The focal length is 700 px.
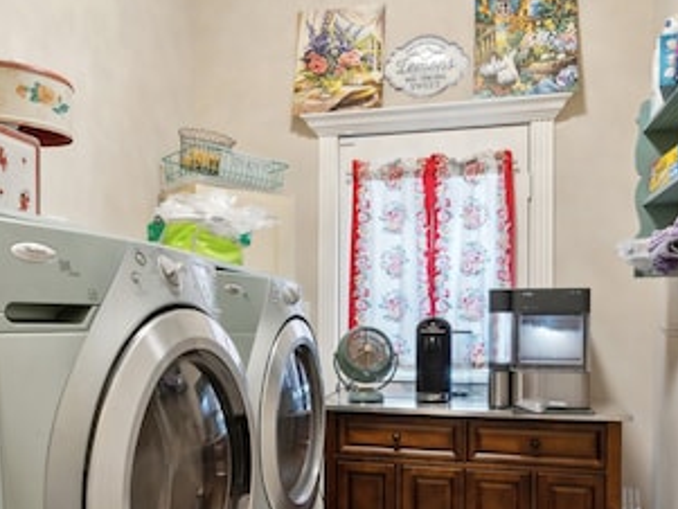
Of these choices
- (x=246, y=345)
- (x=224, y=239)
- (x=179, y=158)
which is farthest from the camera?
(x=179, y=158)

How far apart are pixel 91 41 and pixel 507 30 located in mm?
1611

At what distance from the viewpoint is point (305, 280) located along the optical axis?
306 centimetres

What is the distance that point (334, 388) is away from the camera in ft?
9.92

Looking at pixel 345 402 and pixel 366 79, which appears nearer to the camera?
pixel 345 402

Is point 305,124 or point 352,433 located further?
point 305,124

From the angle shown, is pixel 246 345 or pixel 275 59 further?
pixel 275 59

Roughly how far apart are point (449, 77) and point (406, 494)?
169 centimetres

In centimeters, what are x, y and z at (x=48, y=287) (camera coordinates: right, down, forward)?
(-36, 4, 83)

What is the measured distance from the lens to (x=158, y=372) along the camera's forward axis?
966 mm

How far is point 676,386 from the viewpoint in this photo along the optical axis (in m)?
2.26

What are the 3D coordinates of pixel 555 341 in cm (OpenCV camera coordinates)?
(77, 32, 252)

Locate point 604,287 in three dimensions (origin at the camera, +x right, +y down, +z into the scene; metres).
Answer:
(1.02, 0.14, 2.76)

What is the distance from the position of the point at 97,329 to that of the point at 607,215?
2.34 meters

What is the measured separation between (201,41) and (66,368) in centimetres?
267

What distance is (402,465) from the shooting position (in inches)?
91.8

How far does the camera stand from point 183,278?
1.09 metres

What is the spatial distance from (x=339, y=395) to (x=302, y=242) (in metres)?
0.72

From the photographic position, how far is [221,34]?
324 cm

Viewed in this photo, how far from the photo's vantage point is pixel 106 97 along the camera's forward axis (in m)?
2.51

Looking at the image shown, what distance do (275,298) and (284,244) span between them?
1124 mm

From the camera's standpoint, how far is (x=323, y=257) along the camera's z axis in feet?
9.96

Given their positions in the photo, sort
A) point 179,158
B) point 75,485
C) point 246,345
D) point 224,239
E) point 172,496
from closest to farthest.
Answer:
point 75,485 < point 172,496 < point 246,345 < point 224,239 < point 179,158
